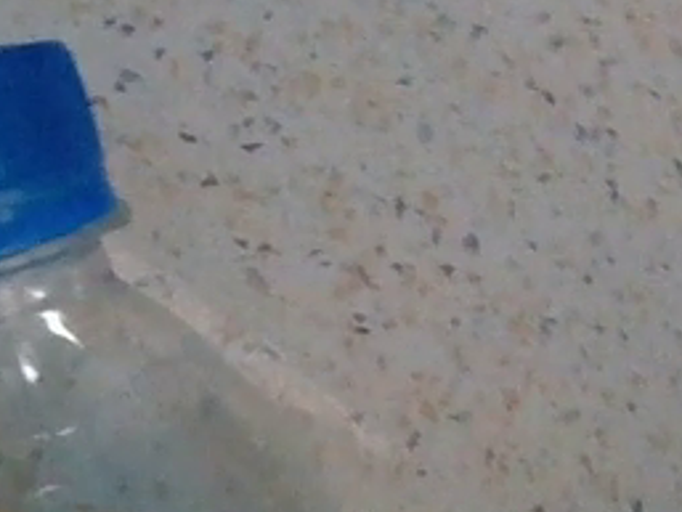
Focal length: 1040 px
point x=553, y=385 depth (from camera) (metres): 0.19
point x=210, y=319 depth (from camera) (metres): 0.15
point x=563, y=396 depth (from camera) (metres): 0.20
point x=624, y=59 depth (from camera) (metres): 0.20
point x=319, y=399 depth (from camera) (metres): 0.16
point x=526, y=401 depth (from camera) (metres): 0.19
